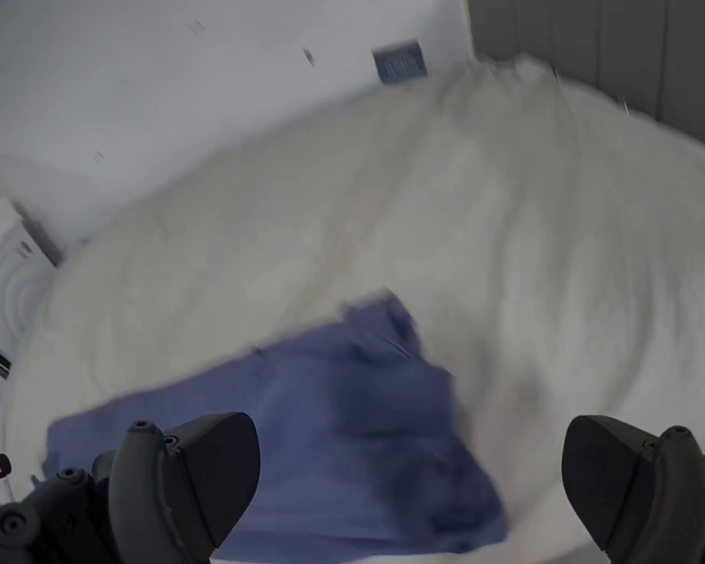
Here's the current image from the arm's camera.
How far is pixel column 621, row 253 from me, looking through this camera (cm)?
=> 22.7 cm
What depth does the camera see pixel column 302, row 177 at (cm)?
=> 56.1 cm
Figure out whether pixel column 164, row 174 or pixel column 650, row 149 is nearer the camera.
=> Pixel column 650, row 149
